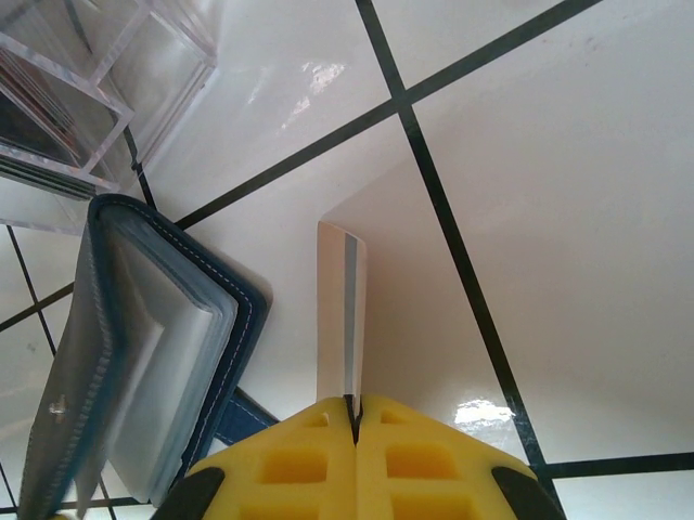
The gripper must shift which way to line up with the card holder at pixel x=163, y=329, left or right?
left
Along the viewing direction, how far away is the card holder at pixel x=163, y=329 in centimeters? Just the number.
13.3
